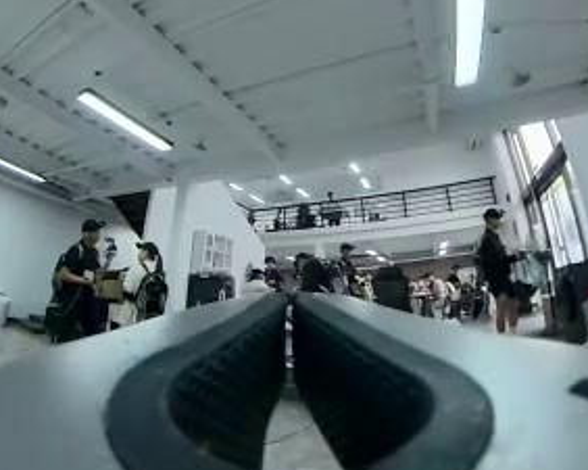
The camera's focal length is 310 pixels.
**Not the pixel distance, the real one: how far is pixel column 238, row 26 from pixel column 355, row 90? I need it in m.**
1.304 meters

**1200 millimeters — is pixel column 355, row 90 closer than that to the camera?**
no

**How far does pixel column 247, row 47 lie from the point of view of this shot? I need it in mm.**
2113 millimeters

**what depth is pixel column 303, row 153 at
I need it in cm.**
374.2 centimeters

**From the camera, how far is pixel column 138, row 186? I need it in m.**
4.398 meters

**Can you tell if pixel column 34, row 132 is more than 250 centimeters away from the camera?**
yes

